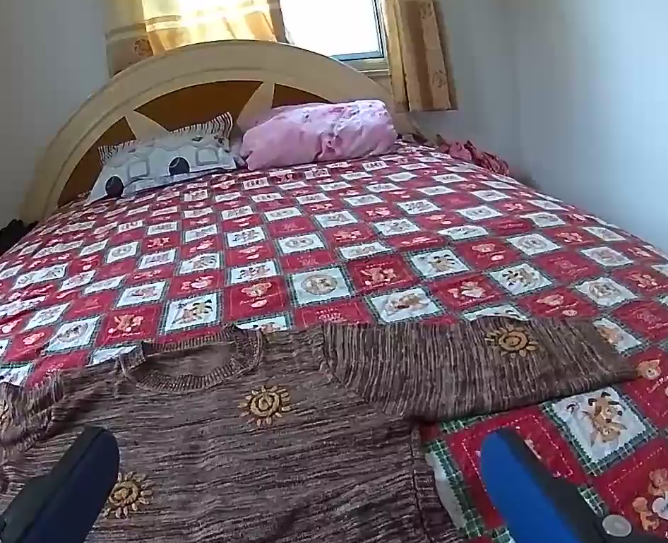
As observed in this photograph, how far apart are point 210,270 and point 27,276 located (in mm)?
539

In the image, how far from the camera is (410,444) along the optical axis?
0.316 m

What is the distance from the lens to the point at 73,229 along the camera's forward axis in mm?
1159

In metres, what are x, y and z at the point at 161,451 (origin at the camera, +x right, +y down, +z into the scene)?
(-0.155, 0.162, 0.346)

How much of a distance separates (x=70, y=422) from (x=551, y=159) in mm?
2063

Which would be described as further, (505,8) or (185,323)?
(505,8)

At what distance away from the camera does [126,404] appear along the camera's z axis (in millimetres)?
406

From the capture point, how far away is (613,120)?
1.364 metres

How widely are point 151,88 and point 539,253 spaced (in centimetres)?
165.1

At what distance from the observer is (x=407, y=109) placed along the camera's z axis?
184.0cm

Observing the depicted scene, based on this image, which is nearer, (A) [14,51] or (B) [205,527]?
(B) [205,527]

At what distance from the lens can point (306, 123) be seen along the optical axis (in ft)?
4.919

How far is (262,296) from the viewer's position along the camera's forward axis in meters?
0.612

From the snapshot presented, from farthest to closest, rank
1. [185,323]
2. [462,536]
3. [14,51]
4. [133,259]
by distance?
[14,51] > [133,259] > [185,323] > [462,536]

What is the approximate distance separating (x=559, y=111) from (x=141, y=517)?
80.56 inches

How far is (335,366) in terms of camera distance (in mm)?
416

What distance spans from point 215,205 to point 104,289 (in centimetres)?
48.6

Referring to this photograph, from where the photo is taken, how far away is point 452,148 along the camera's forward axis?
1.821 m

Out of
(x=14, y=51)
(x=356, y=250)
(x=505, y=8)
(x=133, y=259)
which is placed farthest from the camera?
(x=505, y=8)

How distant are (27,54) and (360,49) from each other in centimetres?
157.7

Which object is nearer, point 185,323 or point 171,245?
point 185,323

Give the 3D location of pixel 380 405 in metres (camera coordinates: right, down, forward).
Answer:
(0.042, 0.115, 0.360)

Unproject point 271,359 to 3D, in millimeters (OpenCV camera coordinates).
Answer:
(-67, 95, 461)
